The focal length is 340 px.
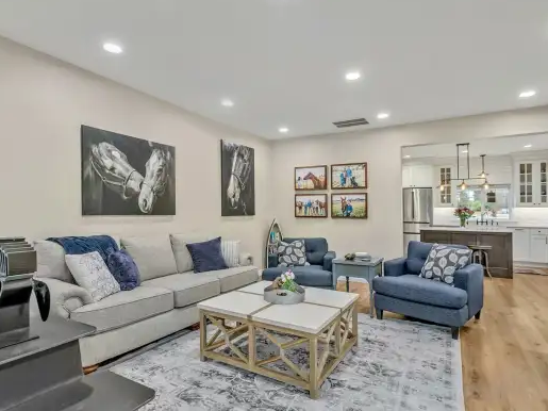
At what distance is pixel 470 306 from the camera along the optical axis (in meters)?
3.43

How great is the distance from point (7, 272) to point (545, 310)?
547 cm

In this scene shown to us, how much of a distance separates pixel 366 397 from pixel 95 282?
2.31 metres

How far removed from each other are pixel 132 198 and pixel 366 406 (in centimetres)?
321

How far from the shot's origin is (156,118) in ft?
14.3

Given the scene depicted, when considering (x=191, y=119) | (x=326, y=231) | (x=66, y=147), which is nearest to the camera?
(x=66, y=147)

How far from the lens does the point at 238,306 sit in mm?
2776

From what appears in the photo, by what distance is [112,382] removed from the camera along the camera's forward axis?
1.19 metres

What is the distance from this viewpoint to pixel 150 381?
96.8 inches

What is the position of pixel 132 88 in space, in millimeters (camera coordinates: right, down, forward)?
(-1683, -1383, 4003)

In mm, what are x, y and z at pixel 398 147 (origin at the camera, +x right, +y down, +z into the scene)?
(2069, -961, 5659)

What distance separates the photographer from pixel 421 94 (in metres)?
4.20

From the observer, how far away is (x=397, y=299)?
3.68 meters

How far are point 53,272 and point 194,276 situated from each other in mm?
1424

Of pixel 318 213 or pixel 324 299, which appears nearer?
pixel 324 299

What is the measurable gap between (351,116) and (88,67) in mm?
3514

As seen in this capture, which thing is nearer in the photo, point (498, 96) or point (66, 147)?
point (66, 147)

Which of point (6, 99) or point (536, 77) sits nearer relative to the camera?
point (6, 99)

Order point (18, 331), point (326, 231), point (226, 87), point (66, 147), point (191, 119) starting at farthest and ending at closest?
point (326, 231), point (191, 119), point (226, 87), point (66, 147), point (18, 331)

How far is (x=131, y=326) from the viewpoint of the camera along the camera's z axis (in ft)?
9.39

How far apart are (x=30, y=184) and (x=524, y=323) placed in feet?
17.4

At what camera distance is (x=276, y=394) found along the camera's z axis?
7.50 ft

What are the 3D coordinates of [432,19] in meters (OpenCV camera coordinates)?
(1.20, -1.40, 2.60)
